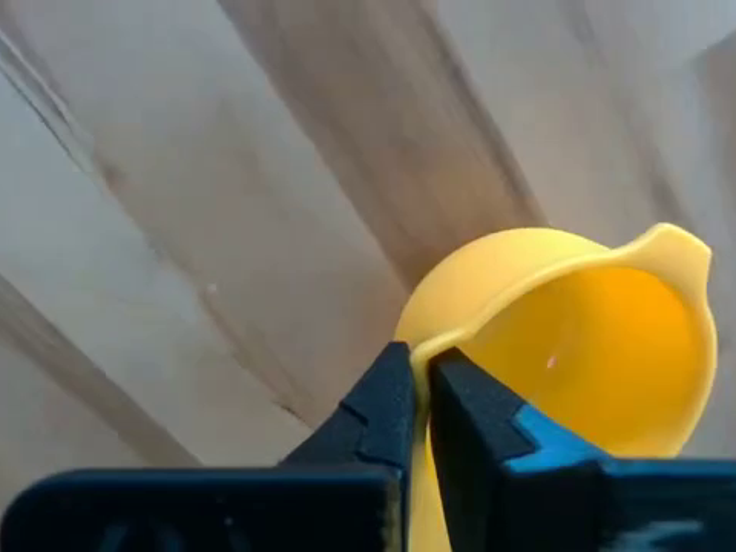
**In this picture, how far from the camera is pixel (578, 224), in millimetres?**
That's 153 mm.

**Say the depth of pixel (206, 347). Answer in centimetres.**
Depth: 15.1 cm.

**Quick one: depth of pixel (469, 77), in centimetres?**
About 13.2 cm from the camera.

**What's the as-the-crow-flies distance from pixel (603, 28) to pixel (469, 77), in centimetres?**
The distance is about 3.9 cm.

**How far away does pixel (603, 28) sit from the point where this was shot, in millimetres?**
Close to 132 mm.

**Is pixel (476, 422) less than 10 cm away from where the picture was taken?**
yes

